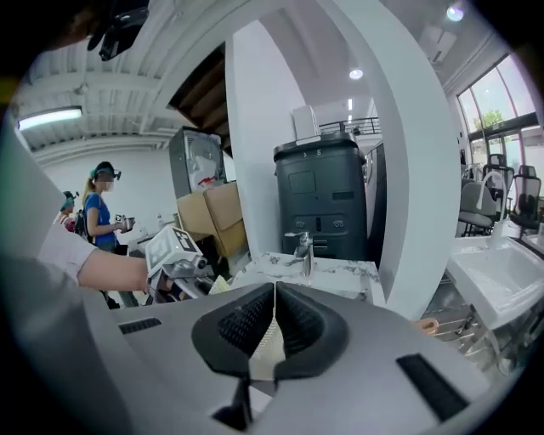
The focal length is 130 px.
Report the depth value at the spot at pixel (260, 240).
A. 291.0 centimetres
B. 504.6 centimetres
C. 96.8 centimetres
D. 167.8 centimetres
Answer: C
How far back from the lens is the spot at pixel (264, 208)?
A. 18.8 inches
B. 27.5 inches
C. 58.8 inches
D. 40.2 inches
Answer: D
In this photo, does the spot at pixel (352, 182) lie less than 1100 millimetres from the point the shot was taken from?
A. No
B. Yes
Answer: B
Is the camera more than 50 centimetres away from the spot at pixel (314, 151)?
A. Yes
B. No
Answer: A
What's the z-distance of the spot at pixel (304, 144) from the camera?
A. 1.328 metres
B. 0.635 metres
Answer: B
